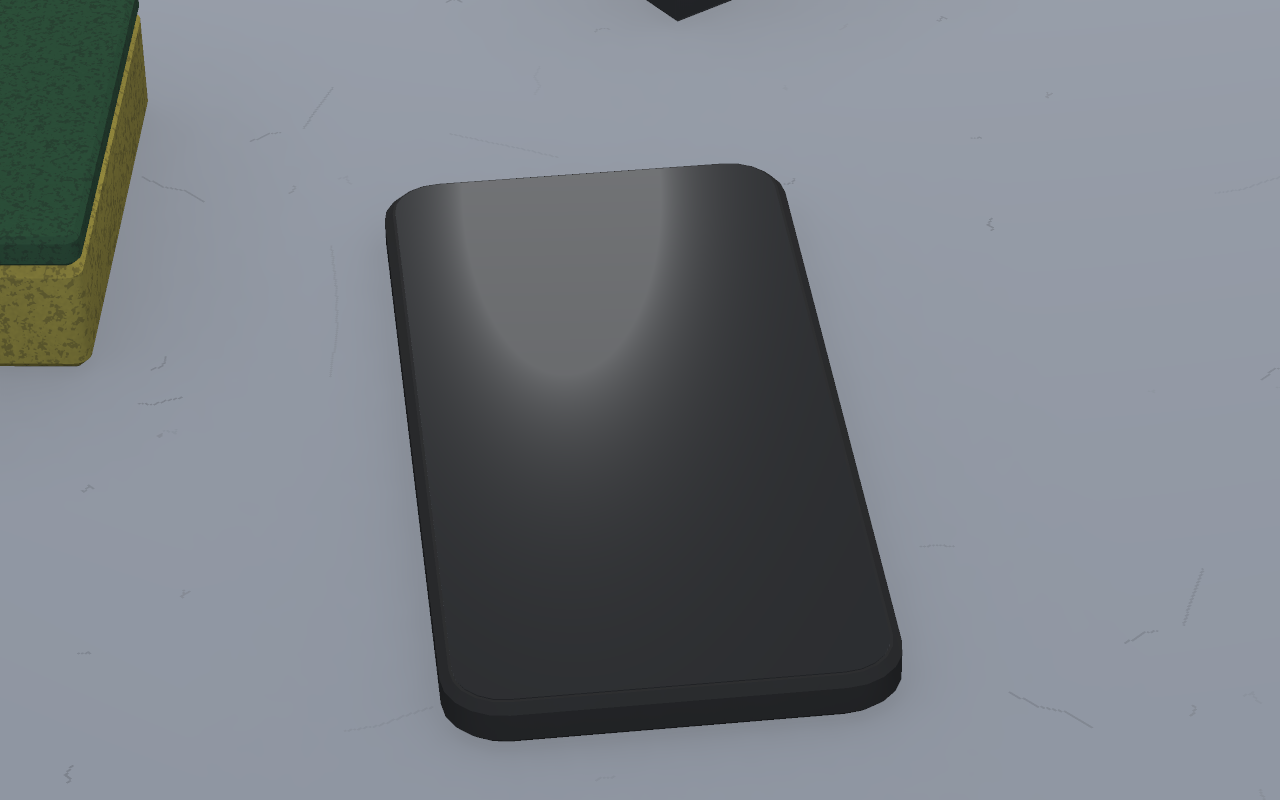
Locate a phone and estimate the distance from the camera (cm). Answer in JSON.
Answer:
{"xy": [631, 458], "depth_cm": 71.4}

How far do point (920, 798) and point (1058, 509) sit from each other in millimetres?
78

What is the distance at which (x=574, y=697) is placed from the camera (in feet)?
2.180

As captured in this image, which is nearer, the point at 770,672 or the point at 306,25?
the point at 770,672

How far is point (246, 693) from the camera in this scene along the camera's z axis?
67.9 cm

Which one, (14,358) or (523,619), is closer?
(523,619)

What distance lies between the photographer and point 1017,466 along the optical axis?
2.379 ft

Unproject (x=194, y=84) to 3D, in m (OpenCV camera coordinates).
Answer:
(-0.086, -0.061, 0.828)

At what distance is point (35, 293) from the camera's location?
74.1 cm

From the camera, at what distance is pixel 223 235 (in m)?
0.785

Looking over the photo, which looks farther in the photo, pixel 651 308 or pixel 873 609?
pixel 651 308

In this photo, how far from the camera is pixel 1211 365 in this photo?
748mm

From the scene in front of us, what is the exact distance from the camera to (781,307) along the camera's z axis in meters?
0.750

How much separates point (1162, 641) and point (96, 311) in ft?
0.658

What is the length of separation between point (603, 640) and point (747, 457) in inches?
2.11

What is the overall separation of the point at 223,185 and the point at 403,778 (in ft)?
0.571

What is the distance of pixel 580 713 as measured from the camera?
0.665 m

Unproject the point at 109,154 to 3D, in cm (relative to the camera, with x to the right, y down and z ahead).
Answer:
(-9.6, -4.4, 77.1)
